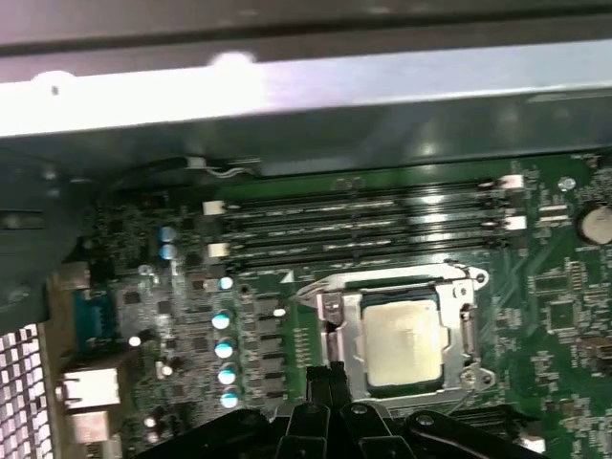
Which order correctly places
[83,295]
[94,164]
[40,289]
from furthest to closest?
[83,295]
[40,289]
[94,164]

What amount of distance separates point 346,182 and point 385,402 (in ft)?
0.385

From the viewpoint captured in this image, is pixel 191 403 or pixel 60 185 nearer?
pixel 60 185

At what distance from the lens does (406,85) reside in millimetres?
50

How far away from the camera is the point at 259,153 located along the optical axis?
0.148m

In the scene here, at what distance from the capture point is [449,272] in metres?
0.200

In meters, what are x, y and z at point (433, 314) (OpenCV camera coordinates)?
(0.067, 0.042, 0.196)

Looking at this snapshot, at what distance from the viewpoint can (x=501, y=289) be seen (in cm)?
20.5

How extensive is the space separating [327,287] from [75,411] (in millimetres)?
130

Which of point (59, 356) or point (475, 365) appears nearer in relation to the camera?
point (59, 356)

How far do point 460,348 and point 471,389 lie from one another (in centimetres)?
2.5

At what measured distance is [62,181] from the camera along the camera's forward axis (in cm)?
13.5

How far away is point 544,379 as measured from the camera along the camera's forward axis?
8.14 inches

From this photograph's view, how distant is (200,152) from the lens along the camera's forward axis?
13.8cm

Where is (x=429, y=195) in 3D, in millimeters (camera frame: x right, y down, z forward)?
(66, -20, 199)

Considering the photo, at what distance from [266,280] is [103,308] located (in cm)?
8.4

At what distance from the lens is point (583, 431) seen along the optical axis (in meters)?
0.210

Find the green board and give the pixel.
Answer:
[535, 288]
